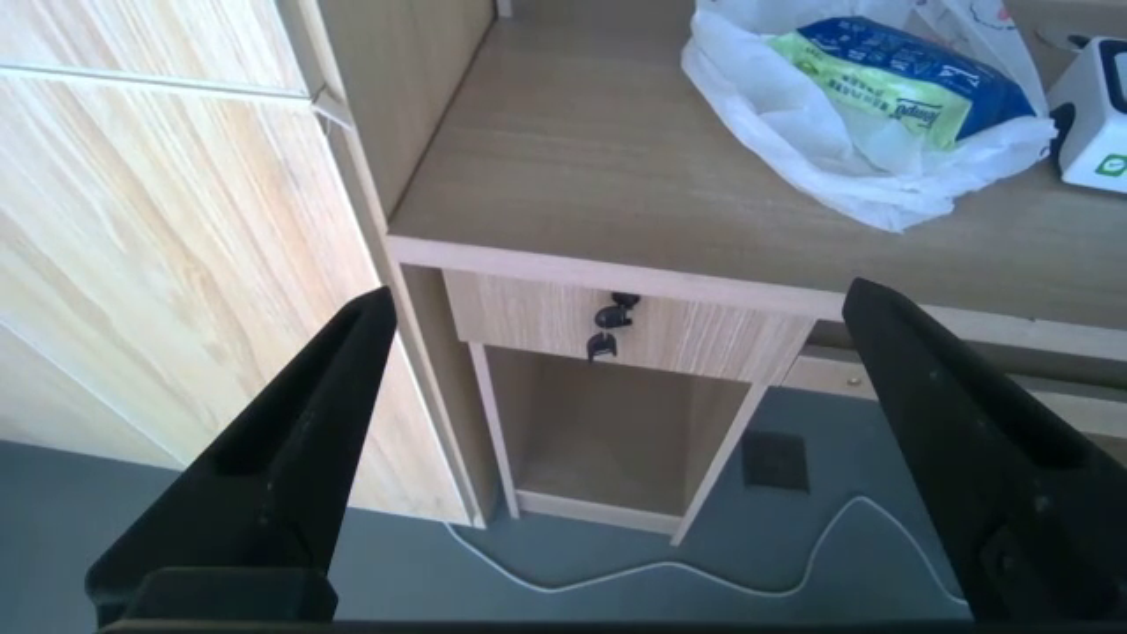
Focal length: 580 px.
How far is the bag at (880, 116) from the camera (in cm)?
47.0
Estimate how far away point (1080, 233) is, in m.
0.433
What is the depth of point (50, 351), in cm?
62.3
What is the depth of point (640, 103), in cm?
50.9
